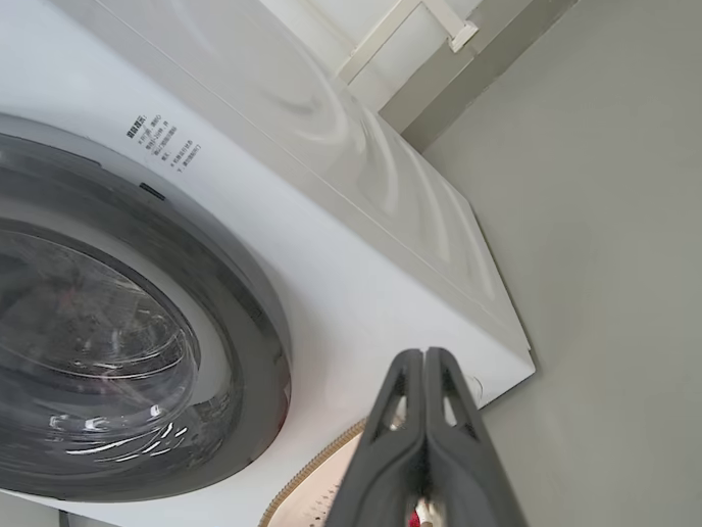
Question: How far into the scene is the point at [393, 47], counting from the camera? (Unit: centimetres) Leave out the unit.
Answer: 138.5

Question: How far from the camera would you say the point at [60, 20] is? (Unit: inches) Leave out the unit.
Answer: 14.7

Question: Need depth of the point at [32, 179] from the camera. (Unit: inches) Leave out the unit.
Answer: 15.1

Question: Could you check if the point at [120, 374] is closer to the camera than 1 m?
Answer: yes

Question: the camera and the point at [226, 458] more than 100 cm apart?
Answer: no

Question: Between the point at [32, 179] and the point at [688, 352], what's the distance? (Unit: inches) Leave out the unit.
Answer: 23.7

